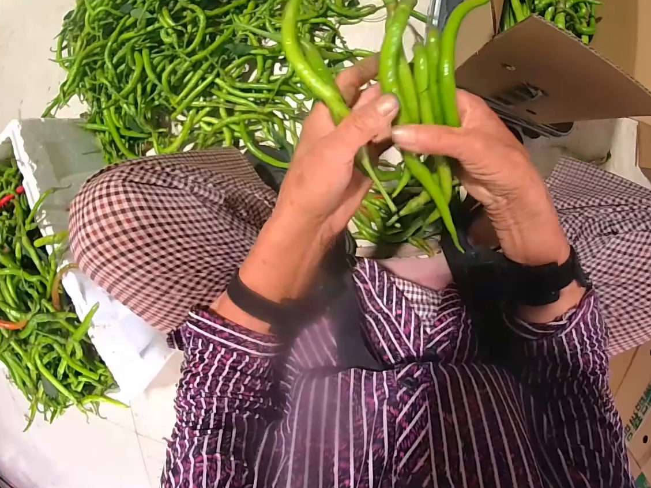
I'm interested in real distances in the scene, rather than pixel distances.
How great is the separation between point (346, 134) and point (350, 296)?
0.619 feet

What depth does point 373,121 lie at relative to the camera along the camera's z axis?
23.1 centimetres

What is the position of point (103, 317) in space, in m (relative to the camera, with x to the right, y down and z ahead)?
(-0.402, 0.132, 0.543)

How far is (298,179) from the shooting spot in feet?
0.808

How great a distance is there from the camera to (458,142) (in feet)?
0.745

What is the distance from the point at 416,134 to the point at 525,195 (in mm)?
96

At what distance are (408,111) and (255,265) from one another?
17.0 centimetres

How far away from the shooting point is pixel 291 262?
278mm

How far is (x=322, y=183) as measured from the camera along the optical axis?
24.2 centimetres

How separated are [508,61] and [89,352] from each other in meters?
0.820

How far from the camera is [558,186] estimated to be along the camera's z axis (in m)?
0.410

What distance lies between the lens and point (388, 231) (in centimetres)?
65.4

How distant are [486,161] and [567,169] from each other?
29.5cm

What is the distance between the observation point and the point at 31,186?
45.8 centimetres

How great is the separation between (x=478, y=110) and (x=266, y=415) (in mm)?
325

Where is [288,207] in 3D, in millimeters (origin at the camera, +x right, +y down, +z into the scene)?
(-27, -27, 257)

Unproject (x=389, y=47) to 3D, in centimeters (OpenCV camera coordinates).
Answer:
(4.5, -13.6, 21.5)

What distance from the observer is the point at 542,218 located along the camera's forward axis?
0.243 meters
